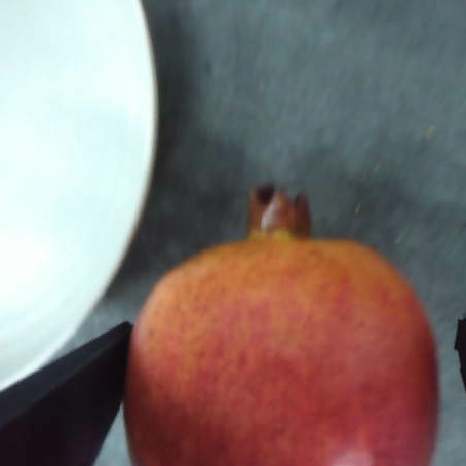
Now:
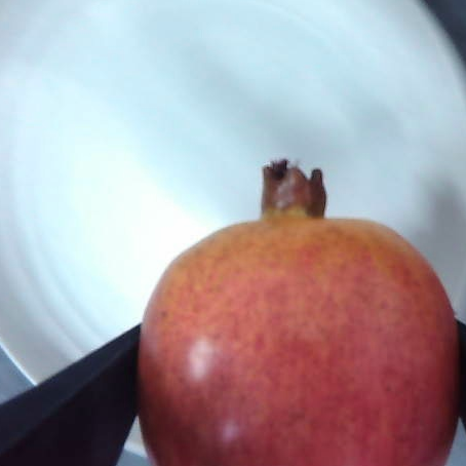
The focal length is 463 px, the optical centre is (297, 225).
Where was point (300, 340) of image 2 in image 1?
moved
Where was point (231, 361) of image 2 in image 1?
moved
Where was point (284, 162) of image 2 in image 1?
moved
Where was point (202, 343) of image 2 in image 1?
moved
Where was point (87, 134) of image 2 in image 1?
out of view
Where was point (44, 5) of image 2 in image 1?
out of view
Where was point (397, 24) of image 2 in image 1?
out of view
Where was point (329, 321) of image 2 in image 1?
moved
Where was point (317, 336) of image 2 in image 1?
moved
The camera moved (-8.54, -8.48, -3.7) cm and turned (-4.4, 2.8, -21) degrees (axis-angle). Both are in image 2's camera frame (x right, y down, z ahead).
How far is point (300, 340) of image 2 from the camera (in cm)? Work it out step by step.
In image 1: it moved, so can't triangulate
Depth by eye ≈ 8.6 cm
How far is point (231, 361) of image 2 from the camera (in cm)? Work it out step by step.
In image 1: it moved, so can't triangulate
Depth by eye ≈ 8.6 cm
